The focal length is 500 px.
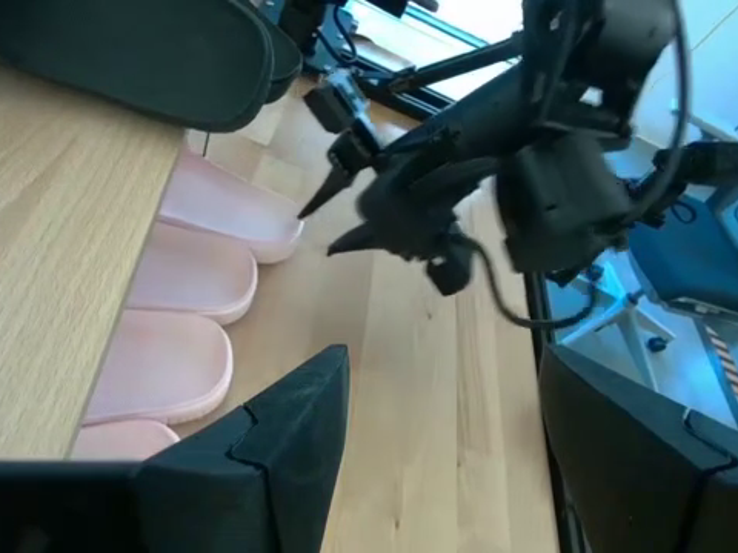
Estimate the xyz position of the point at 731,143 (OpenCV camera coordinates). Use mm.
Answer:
(514, -189, 683)

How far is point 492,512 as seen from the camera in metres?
0.387

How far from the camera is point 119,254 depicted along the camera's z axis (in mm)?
241

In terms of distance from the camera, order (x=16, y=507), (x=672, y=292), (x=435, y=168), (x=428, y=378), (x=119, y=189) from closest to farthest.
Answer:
(x=16, y=507), (x=119, y=189), (x=435, y=168), (x=428, y=378), (x=672, y=292)

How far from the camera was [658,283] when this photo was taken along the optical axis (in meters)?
1.487

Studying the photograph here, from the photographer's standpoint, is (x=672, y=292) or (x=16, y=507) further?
(x=672, y=292)

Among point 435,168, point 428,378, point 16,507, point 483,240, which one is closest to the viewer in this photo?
point 16,507

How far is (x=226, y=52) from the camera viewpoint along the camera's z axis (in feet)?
0.922

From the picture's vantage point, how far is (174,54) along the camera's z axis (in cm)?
28.0

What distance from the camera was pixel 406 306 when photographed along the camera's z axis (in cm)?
49.1

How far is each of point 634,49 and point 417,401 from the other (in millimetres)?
300

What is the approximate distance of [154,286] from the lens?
375mm

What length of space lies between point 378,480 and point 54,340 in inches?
9.71

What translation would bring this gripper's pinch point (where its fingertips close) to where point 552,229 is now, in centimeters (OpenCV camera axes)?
(9.2, -4.7, 17.5)

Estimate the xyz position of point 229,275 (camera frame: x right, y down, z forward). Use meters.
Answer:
(-0.112, 0.000, 0.409)

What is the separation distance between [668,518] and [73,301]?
0.231 meters

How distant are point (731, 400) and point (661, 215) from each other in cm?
184.2

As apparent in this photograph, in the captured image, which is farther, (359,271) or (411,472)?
(359,271)

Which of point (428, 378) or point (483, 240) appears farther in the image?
point (483, 240)

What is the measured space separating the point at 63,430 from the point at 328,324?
267 mm

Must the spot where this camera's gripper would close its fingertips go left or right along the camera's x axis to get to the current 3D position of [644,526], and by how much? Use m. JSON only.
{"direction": "right", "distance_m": 0.020}

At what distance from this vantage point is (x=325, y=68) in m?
0.674

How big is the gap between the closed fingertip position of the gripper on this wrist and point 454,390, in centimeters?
35.6

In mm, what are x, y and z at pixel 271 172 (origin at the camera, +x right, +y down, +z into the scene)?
(-103, -110, 536)

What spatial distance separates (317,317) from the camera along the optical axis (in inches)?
17.35

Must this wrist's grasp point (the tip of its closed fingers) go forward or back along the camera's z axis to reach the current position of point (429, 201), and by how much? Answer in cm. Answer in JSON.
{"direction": "forward", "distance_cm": 21.5}

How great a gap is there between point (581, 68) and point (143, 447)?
33.8 cm
